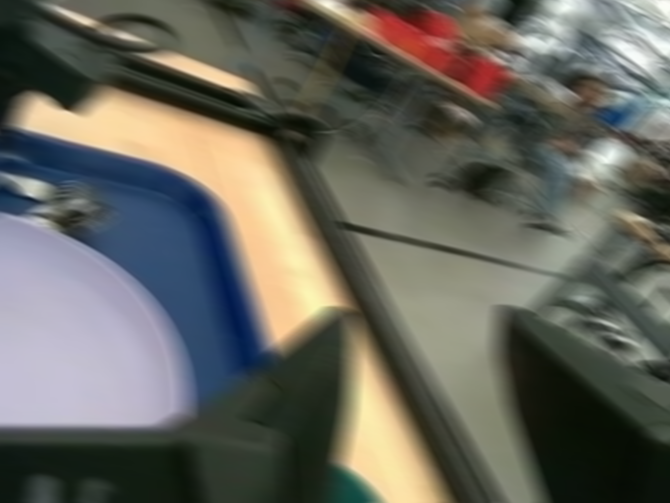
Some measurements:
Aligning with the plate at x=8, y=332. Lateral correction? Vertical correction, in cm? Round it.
left 22, down 9
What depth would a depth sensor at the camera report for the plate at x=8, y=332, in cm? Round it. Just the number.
28
